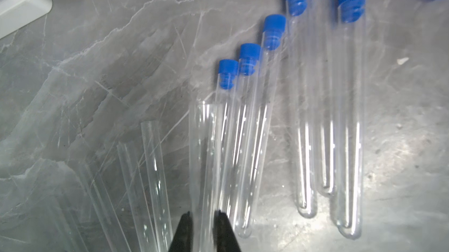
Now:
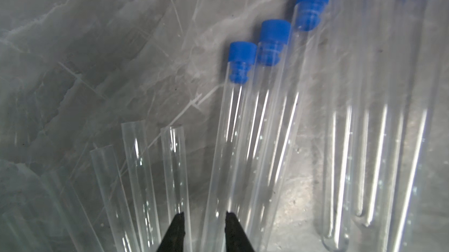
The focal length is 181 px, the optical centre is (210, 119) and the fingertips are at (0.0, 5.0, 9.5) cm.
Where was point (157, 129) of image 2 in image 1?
[167, 127]
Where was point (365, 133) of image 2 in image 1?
[322, 121]
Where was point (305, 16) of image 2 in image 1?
[269, 40]
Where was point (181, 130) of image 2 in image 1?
[185, 127]
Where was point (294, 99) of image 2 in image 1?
[268, 99]
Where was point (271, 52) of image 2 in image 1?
[248, 65]
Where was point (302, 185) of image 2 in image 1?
[280, 166]
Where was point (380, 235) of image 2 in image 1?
[343, 204]
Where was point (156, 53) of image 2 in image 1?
[167, 71]
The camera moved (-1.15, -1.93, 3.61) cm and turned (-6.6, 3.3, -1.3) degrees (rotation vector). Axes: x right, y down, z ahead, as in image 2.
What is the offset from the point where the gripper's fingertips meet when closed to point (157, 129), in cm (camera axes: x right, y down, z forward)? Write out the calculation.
In image 1: (167, 127)
Lens distortion: small
Corrected for the turn = (167, 127) rotated by (6.6, -3.3, 1.3) degrees = (156, 105)
Disparity in y = 105 - 129 = -24 px
Pixels from centre = 105 - 119 = -14 px
Depth = (focal length · move down - pixels from centre · move ahead) / disparity = (181 · (-1.93) - (-14) · 3.61) / (-24) = (-349.33 - (-50.54)) / (-24) = -298.79 / (-24) = 12.4 cm
Right of the camera = (x - centre x) · depth / focal length = (157 - 210) · 12.4 / 181 = -3.6 cm
Down from the camera = (y - centre y) · depth / focal length = (129 - 119) · 12.4 / 181 = 0.7 cm
From the fingertips = (right, down, depth) - fingertips = (-3.6, 0.7, 12.4) - (0.0, 5.0, 9.5) = (-3.6, -4.3, 2.9) cm
Is that point where the fingertips would close? no
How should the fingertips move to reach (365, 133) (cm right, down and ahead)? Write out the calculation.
In image 1: (322, 121)
Lens distortion: small
Corrected for the turn = (322, 121) rotated by (6.6, -3.3, 1.3) degrees = (309, 103)
Disparity in x = 309 - 365 = -56 px
Pixels from centre = 309 - 210 = 99 px
Depth = (focal length · move right - pixels from centre · move ahead) / disparity = (181 · (-1.15) - 99 · 3.61) / (-56) = (-208.15 - 357.39) / (-56) = -565.54 / (-56) = 10.1 cm
Right of the camera = (x - centre x) · depth / focal length = (365 - 210) · 10.1 / 181 = 8.6 cm
Down from the camera = (y - centre y) · depth / focal length = (133 - 119) · 10.1 / 181 = 0.8 cm
From the fingertips = (right, down, depth) - fingertips = (8.6, 0.8, 10.1) - (0.0, 5.0, 9.5) = (8.6, -4.2, 0.6) cm
Is that point where the fingertips would close? no
